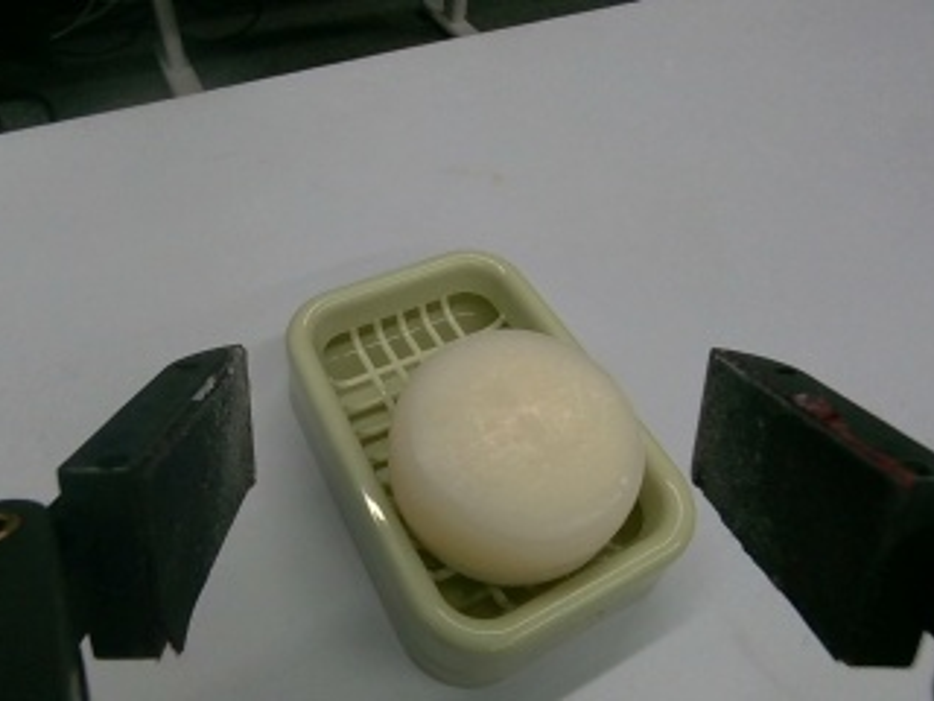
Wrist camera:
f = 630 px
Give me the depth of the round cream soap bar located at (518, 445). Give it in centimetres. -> About 15.6 centimetres.
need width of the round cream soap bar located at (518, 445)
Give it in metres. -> Looks like 0.064 metres.
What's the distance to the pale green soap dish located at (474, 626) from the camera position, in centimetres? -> Looks like 14.8 centimetres.
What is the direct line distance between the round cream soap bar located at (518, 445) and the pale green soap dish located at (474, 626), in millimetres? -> Somewhere around 44 millimetres.
